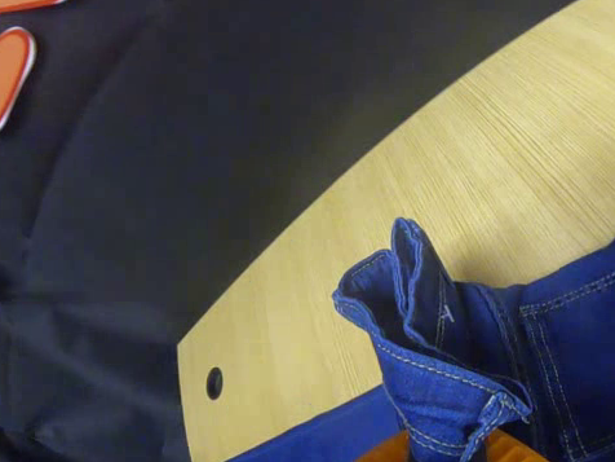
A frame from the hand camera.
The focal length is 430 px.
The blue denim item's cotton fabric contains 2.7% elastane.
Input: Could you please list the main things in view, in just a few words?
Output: Blue denim, light wood-look table, black fabric, orange parts.
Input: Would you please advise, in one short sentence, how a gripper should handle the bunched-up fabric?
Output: Please pinch a raised fold gently but firmly and lift slowly so that the fabric doesn't slip or snag.
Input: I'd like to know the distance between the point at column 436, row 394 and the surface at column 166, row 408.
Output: about 74.0 cm
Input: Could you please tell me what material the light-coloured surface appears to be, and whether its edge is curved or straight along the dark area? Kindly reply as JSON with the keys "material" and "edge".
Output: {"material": "wood or wood-effect", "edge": "curved"}
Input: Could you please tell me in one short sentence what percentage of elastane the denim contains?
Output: The denim contains 2.7% elastane.
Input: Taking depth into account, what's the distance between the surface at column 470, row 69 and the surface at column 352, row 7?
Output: about 16.6 cm
